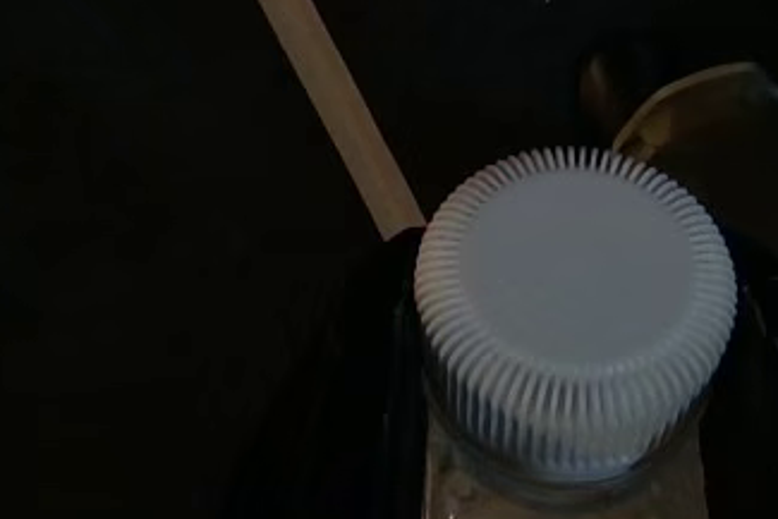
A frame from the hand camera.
For my lab report, what is the width of the white cap in centimetres? -> 2.8 centimeters
Tell me how far into the scene the white cap sits, measured from the camera. (Unit: centimetres) -> 8.3 centimeters
